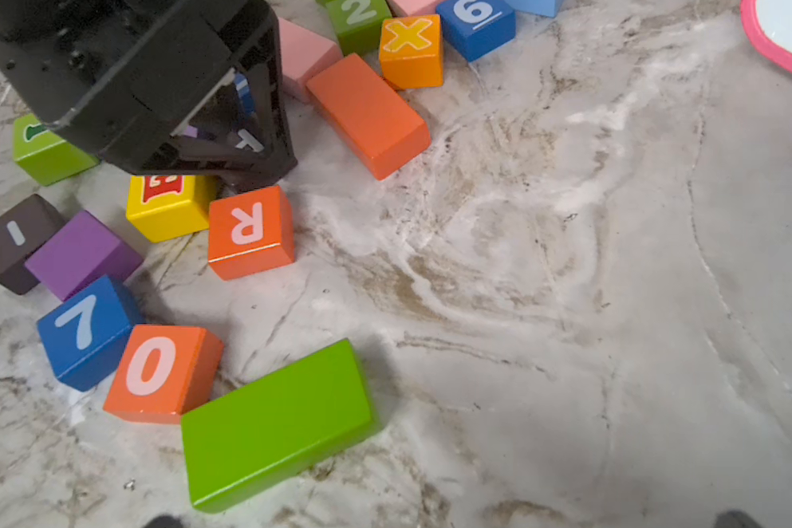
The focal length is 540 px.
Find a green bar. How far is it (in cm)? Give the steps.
Location: (277, 424)
Opposite edges: (188, 471), (367, 381)
Span in the image = √((367 − 188)² + (471 − 381)²) = 200 px
Physical span ≈ 6.1 cm
Distance from the camera = focal length × physical span / span in the image = 540 × 6.1 / 200 = 16.5 cm
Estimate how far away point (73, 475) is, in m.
0.188
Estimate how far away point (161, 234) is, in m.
0.231
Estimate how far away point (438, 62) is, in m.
0.251
